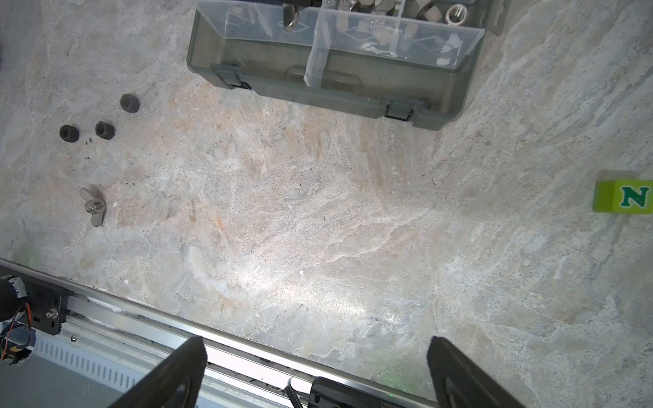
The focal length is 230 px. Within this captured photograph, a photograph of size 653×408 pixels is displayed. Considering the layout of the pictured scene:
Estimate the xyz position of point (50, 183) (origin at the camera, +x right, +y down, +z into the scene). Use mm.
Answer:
(-432, -57, 373)

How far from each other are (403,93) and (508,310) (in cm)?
25.1

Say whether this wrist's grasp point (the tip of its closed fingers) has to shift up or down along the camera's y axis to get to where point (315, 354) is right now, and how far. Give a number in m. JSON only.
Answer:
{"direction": "down", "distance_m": 0.110}

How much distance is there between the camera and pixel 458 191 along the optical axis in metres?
0.253

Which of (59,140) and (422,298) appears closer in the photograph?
(422,298)

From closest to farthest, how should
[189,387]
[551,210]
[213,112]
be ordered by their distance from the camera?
1. [189,387]
2. [551,210]
3. [213,112]

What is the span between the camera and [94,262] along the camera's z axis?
360 mm

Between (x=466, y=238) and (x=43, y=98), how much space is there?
65.1cm

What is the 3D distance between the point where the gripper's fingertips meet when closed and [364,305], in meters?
0.198

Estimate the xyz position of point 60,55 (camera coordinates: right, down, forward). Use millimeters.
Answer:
(-400, -244, 361)

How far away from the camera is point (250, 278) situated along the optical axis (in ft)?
1.006

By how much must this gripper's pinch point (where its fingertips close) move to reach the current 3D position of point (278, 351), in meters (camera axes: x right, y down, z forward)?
(-0.048, 0.112, 0.207)

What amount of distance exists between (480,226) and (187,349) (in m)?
0.284

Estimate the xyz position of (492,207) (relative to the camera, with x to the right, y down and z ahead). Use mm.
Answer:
(191, -12, 246)

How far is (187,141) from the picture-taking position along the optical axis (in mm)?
320

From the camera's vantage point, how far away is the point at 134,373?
13.53 inches

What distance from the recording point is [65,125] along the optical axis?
349 mm

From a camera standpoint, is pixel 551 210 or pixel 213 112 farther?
pixel 213 112

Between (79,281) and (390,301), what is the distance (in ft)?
1.568

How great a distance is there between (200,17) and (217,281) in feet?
0.986

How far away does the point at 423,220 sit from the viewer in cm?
26.1

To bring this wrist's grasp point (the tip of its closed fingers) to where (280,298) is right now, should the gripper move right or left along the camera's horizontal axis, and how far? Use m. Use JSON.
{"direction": "left", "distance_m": 0.045}

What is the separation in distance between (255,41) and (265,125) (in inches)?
4.01

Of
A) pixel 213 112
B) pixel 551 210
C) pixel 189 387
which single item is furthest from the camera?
pixel 213 112

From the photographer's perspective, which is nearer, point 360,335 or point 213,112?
point 360,335

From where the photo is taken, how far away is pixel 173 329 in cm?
33.6

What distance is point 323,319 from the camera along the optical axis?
0.288m
